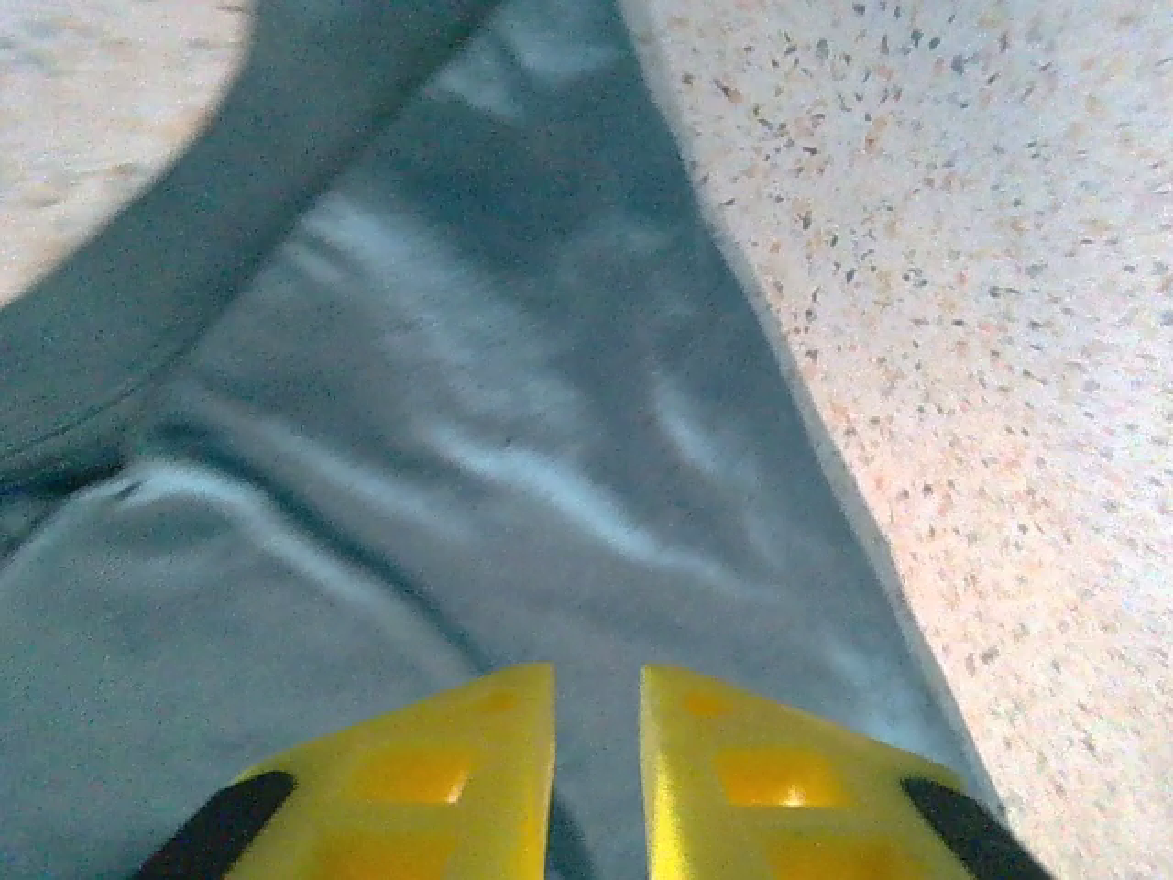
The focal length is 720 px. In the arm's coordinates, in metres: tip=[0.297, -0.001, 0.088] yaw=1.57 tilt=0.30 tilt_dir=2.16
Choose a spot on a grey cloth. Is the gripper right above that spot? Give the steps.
Grey cloth: pixel (479, 431)
Where the gripper would land: (517, 500)
Gap right in the image ≈ -0.008 m
Gap up in the image ≈ 0.016 m
Image right, in the arm's axes = (cos(yaw), sin(yaw)) = (cos(1.57), sin(1.57)) = (0.001, 1.000)
Image up, in the arm's axes = (-sin(yaw), cos(yaw)) = (-1.000, 0.001)
Move = gap right × image right + gap up × image up = -0.008 × (0.001, 1.000) + 0.016 × (-1.000, 0.001) = (-0.016, -0.008) m
New position = tip + move = (0.297, -0.001) + (-0.016, -0.008) = (0.281, -0.009) m
Length of the move = √((-0.016)² + (-0.008)²) = 0.018 m
Lined up (within 0.02 m)? 0.018 < 0.02, so yes
